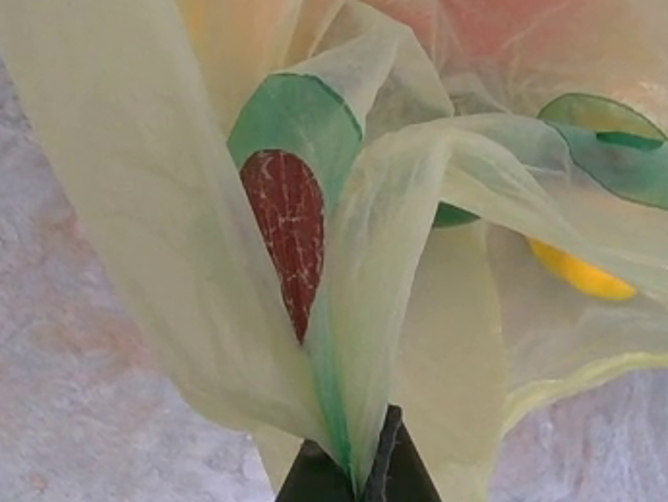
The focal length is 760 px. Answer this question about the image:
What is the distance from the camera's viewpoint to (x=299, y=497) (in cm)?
7.2

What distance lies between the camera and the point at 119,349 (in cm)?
23.2

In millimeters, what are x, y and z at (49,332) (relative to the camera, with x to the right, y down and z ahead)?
(-83, 23, 223)

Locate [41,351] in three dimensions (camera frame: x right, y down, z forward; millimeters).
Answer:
(-84, 29, 223)

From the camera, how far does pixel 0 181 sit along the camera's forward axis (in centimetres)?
21.3

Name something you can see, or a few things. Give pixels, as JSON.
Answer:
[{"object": "bag", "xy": [308, 6]}]

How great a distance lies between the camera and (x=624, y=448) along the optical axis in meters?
0.323

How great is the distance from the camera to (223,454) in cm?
25.0

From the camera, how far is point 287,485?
0.074 meters

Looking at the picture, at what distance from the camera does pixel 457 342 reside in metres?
0.259

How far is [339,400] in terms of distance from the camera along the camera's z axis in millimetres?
93

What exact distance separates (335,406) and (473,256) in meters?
0.182
